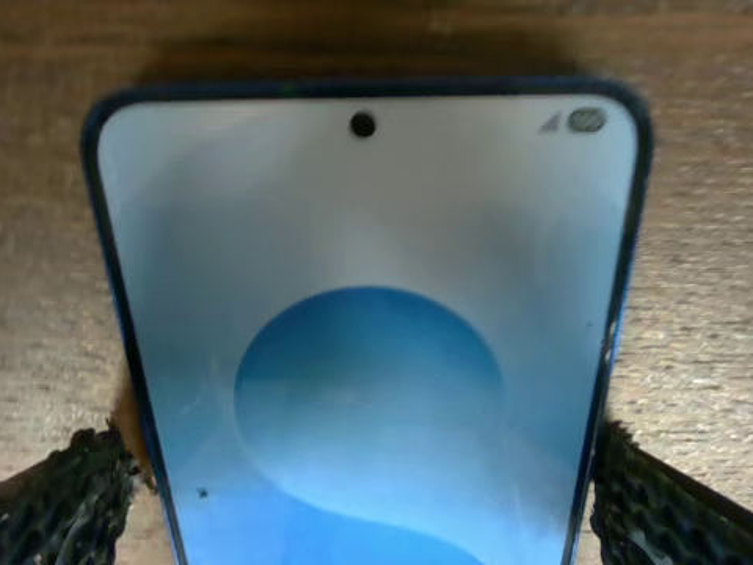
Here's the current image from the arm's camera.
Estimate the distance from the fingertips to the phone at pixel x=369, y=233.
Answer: about 0.047 metres
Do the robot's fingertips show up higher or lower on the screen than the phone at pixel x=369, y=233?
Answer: lower
